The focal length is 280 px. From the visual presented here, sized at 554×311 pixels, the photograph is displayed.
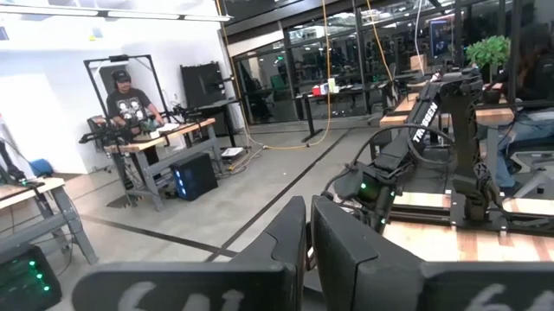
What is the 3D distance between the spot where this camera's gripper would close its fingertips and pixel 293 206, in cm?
1.8

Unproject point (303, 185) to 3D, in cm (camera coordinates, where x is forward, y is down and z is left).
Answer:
(316.9, 30.5, -26.5)

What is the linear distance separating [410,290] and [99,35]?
5156 millimetres

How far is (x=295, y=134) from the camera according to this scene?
5255mm

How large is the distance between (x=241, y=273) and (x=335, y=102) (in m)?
4.999

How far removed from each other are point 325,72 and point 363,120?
3.458ft

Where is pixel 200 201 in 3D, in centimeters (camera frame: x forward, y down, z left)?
(328.1, 51.0, 93.0)

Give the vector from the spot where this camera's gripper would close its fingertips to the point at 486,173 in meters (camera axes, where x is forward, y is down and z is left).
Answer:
(0.580, 0.018, -0.503)

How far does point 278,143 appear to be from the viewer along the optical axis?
4939 millimetres

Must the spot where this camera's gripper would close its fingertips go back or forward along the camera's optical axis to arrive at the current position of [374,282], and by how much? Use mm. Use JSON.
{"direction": "back", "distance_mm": 60}

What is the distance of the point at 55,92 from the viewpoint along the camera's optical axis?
151.30 inches

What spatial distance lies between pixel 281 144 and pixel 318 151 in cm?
89.8

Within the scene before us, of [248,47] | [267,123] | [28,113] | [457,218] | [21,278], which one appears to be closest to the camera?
[457,218]

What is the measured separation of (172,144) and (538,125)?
11.371 feet

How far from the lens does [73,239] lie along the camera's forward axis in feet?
8.399

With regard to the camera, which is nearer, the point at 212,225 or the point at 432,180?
the point at 432,180

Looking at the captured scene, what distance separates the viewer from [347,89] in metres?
4.268

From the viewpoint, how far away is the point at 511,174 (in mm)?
2081

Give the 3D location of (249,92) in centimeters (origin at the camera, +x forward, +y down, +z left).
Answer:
(538.3, -127.4, 57.8)

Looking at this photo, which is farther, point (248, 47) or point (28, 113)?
point (248, 47)

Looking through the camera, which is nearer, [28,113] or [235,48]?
[28,113]

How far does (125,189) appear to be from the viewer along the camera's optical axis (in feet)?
11.234

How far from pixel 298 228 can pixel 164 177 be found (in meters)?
3.694

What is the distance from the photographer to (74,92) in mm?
3974

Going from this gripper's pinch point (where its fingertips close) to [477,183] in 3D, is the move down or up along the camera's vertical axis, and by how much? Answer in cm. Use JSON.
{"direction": "down", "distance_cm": 4.3}

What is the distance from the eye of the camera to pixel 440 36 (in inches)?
139.21

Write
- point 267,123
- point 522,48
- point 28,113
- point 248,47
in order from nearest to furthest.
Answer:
point 522,48 < point 28,113 < point 248,47 < point 267,123
